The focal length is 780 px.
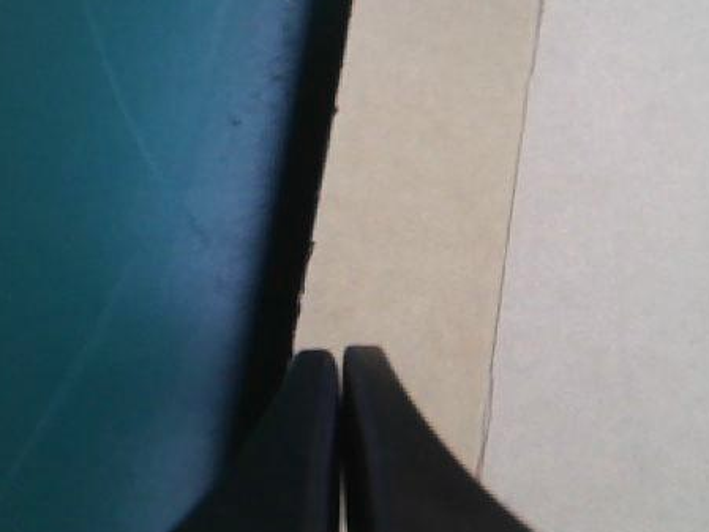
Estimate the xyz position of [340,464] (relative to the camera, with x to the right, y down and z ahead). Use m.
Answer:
(-0.002, 0.026, 0.104)

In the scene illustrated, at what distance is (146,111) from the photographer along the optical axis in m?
0.255

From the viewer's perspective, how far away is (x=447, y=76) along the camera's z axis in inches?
11.14

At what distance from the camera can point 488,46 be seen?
0.949ft

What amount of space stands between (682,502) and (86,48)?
0.278 metres

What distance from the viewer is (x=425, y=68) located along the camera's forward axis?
11.00 inches

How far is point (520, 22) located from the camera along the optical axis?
0.294 metres

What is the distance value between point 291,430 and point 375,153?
18.8 centimetres

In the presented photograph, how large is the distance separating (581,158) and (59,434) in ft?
0.693

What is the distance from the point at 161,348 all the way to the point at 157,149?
66 mm

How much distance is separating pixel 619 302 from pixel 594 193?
43 mm

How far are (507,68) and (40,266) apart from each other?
0.591 ft

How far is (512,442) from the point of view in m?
0.297

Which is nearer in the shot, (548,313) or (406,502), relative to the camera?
(406,502)

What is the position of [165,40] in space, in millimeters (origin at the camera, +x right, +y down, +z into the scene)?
(-64, -76, 256)

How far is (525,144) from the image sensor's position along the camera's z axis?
296 millimetres

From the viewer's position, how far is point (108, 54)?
25.1cm

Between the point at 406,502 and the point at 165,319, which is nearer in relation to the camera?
the point at 406,502

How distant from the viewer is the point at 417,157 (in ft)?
0.913

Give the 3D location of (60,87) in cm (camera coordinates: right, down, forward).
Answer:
(-9.5, -5.8, 24.8)
